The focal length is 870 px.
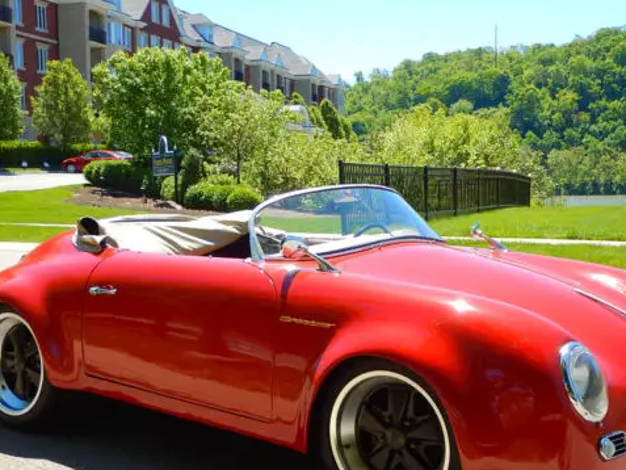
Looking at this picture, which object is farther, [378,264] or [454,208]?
[454,208]

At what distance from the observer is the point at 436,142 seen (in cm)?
3933

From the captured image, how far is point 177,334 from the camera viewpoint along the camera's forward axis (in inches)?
159

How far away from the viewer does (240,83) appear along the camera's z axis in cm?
3328

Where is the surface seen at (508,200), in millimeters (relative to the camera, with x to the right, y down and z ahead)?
(7647, -1362, 33977)

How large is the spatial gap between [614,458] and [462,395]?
22.9 inches

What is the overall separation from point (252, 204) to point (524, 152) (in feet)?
121

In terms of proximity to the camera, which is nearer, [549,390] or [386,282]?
[549,390]

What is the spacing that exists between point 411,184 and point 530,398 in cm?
1901

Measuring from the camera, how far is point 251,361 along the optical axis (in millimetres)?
3738

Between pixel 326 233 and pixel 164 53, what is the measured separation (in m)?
34.6

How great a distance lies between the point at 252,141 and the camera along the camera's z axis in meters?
30.5

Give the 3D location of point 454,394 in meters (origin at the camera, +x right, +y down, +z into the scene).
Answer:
(0.51, 0.57, 3.11)

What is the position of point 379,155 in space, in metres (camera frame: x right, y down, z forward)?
(2.88, -3.41, 37.61)

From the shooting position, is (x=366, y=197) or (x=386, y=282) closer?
(x=386, y=282)

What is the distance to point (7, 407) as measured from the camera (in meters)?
4.86

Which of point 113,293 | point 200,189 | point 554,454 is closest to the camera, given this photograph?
point 554,454

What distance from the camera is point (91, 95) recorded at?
192ft

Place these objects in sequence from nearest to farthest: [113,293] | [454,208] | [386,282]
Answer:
[386,282]
[113,293]
[454,208]

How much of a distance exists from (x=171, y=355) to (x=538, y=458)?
1.80m

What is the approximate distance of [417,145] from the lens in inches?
1516

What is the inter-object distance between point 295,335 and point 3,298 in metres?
2.00

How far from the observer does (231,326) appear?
3.83 m
